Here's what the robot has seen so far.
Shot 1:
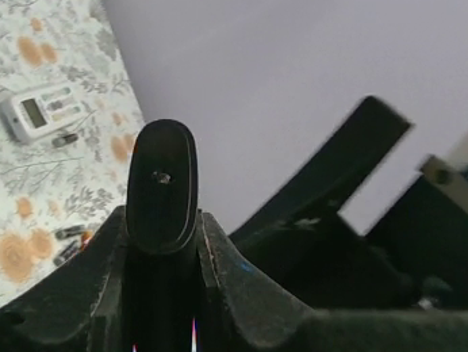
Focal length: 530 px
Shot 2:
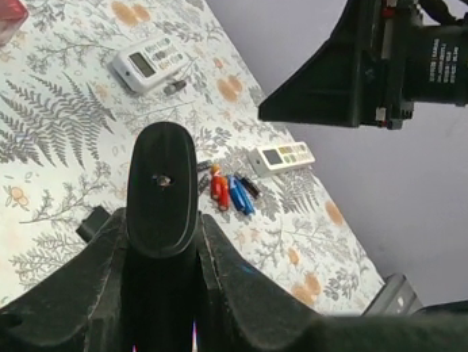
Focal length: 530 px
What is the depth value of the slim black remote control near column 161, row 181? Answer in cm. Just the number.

10.6

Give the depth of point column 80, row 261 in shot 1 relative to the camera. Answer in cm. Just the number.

9.9

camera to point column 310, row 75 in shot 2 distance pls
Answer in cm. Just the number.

39.2

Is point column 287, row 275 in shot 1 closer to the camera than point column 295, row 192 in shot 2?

Yes.

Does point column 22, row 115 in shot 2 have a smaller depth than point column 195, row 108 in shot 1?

Yes.

